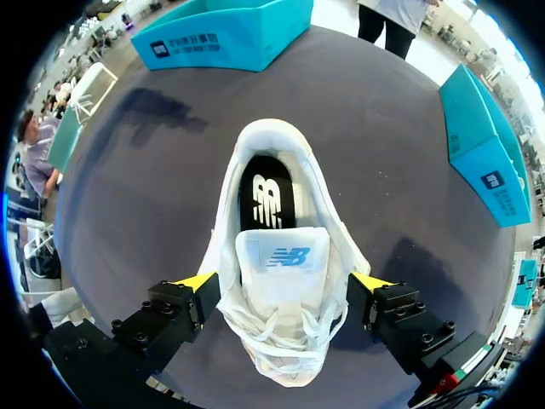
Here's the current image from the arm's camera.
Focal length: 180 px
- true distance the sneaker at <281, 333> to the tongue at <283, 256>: 2.7 in
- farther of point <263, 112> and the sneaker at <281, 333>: Point <263, 112>
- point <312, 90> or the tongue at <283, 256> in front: The tongue at <283, 256>
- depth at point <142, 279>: 7.8 in
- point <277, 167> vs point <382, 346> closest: Point <277, 167>
